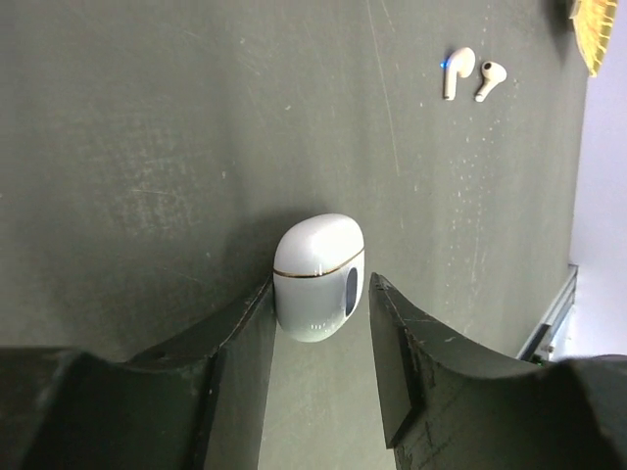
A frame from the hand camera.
Input: the depth at the charging case @ (315,256)? No need to be exact. Spell it out.
Output: thirteen centimetres
Input: Estimate the distance between the camera and pixel (350,129). No need to be exact. Spell it out.
Output: eighteen centimetres
Input: How far into the scene is the dark table @ (148,148), counting from the camera? No need to be exact. Spell it out.
Output: eleven centimetres
